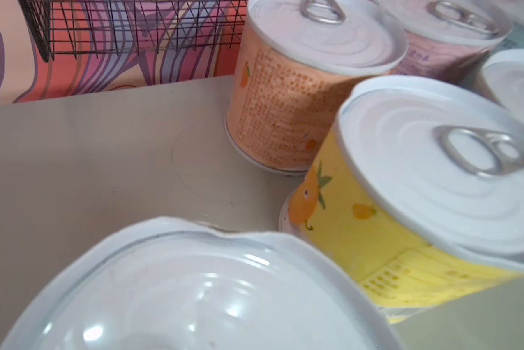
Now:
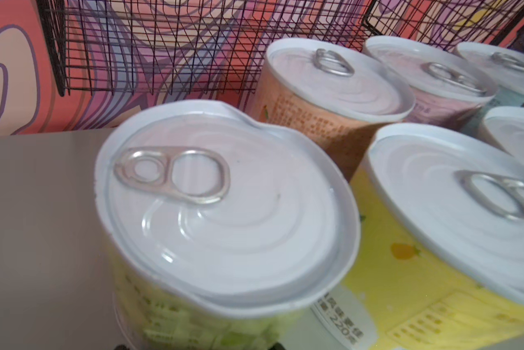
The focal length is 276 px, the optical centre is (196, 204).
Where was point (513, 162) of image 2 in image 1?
[502, 113]
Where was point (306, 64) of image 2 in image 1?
[292, 12]
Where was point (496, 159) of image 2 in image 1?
[484, 111]
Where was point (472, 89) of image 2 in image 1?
[481, 31]
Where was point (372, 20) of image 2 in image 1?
out of view
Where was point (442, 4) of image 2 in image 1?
out of view
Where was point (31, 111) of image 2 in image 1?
[30, 76]
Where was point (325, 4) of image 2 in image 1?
out of view
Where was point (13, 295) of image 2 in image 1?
[9, 257]
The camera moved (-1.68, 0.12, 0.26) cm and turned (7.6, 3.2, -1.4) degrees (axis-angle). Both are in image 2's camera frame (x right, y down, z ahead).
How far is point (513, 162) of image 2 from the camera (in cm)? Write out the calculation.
Match in image 1: (502, 113)
Lens distortion: small, but non-square pixels can throw off triangulation
Depth: about 10.9 cm
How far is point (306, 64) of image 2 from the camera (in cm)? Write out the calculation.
Match in image 1: (292, 12)
Lens distortion: small, but non-square pixels can throw off triangulation
Depth: about 14.5 cm
